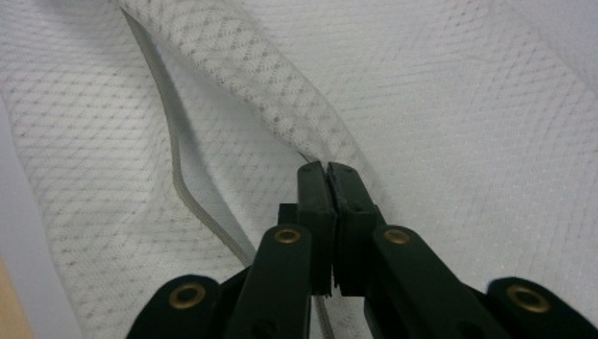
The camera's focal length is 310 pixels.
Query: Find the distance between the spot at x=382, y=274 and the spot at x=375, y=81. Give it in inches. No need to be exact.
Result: About 6in.
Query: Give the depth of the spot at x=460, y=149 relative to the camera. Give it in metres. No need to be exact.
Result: Estimated at 0.17m.
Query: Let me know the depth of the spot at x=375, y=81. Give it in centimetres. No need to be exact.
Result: Roughly 18cm.
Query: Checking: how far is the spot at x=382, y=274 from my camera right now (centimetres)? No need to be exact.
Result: About 7cm from the camera.
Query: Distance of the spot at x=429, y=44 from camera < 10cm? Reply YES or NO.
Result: NO
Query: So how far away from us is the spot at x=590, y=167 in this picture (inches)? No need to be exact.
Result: Depth: 7in.
